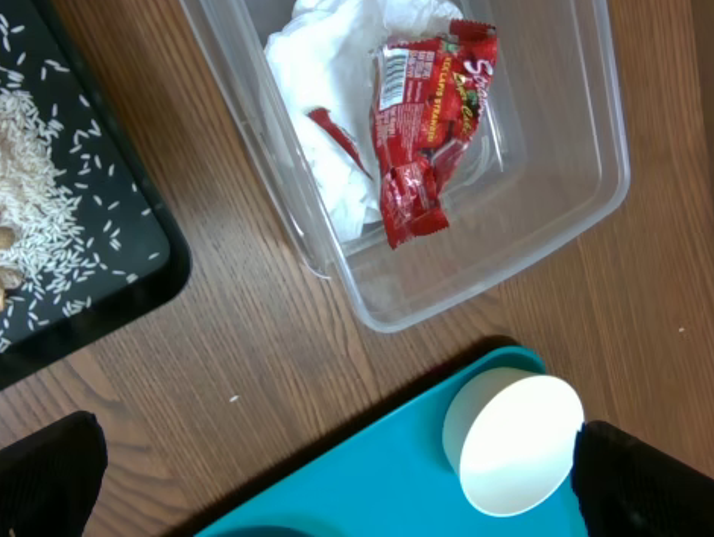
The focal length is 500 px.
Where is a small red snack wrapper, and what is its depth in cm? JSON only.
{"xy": [435, 72], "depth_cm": 26.7}
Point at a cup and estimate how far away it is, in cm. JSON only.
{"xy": [512, 423], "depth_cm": 37.9}
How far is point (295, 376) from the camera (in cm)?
35.4
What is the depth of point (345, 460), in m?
0.38
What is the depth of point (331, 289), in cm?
35.0
